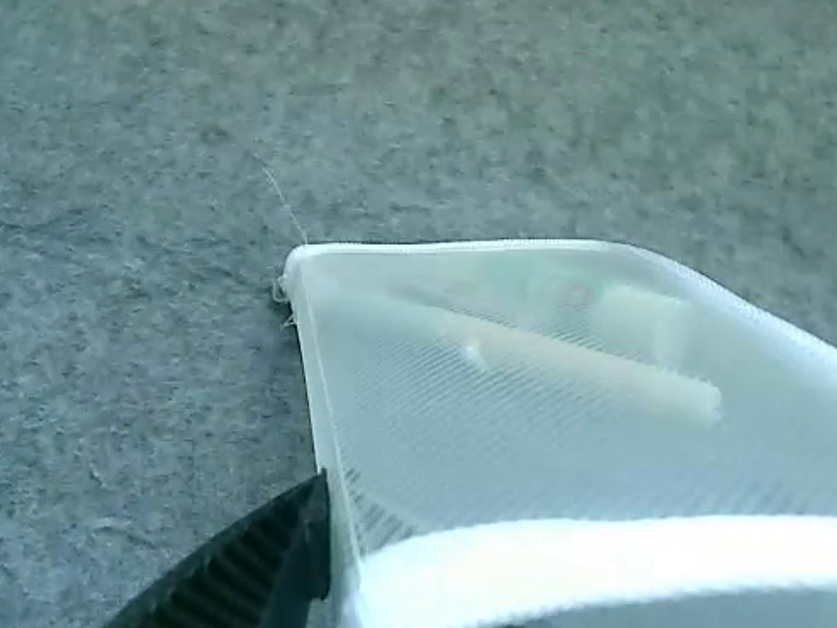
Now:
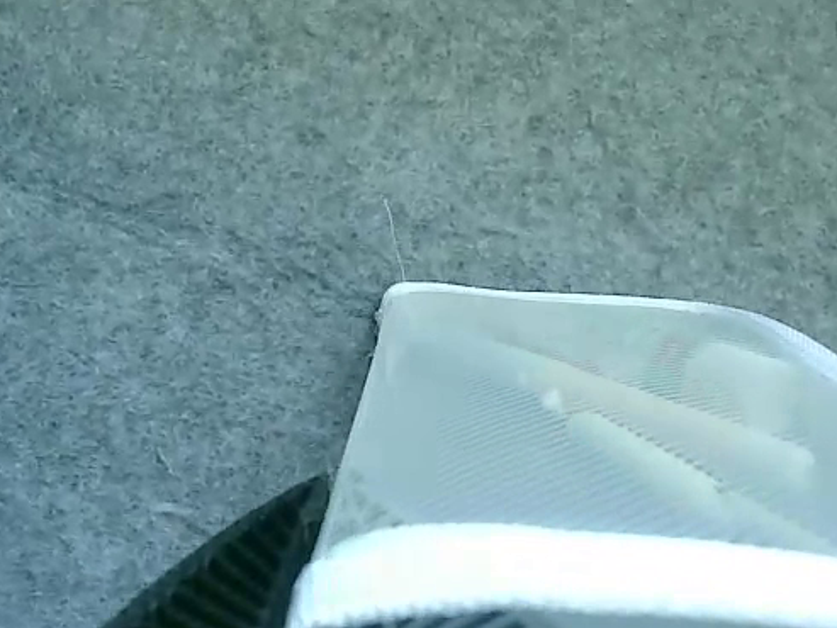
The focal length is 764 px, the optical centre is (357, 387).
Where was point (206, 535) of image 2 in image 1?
[148, 544]
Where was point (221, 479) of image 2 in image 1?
[156, 487]
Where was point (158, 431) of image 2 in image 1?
[89, 448]
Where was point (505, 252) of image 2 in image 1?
[417, 226]
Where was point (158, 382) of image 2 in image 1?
[84, 398]
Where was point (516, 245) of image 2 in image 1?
[429, 218]
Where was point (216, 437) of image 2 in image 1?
[147, 445]
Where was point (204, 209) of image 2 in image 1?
[112, 220]
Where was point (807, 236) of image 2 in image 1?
[720, 175]
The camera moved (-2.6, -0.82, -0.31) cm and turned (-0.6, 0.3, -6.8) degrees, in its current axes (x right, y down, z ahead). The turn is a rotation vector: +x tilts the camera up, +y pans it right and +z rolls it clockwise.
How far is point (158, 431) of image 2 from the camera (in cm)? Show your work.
Same point in image 1: (89, 448)
Lens distortion: small
With the camera's turn undone = (89, 448) rotated by (0.6, -0.3, 6.8) degrees = (80, 408)
Shift in x = 80 − 158 = -78 px
Pixels from centre = 80 − 357 = -277 px
Depth = (focal length × move right − pixels from centre × move ahead) ÷ shift = (764 × (-2.6) − (-277) × (-0.31)) ÷ (-78) = (-1986.4 − 85.87) ÷ (-78) = -2072.27 ÷ (-78) = 26.6 cm
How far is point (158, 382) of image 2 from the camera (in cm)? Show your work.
Same point in image 1: (84, 398)
Lens distortion: small
With the camera's turn undone = (84, 398) rotated by (0.6, -0.3, 6.8) degrees = (81, 357)
Shift in x = 81 − 158 = -77 px
Pixels from centre = 81 − 357 = -276 px
Depth = (focal length × move right − pixels from centre × move ahead) ÷ shift = (764 × (-2.6) − (-276) × (-0.31)) ÷ (-77) = (-1986.4 − 85.56) ÷ (-77) = -2071.96 ÷ (-77) = 26.9 cm
